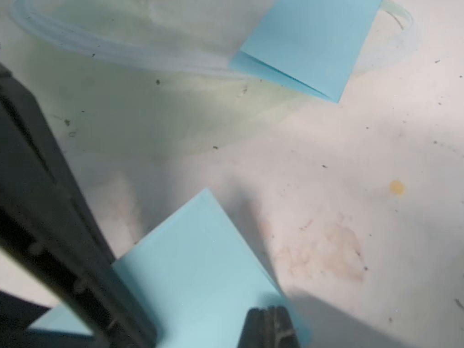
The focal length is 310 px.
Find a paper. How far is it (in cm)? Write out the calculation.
Pixel: (302, 48)
Edge pixels: (273, 6), (362, 44)
Span in the image = √((362 - 273)² + (44 - 6)²) = 97 px
Actual span ≈ 5.5 cm
Depth = focal length · actual span / span in the image = 310 · 5.5 / 97 = 17.6 cm
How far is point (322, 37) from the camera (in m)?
0.174
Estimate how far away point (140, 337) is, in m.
0.085
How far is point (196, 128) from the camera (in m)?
0.150
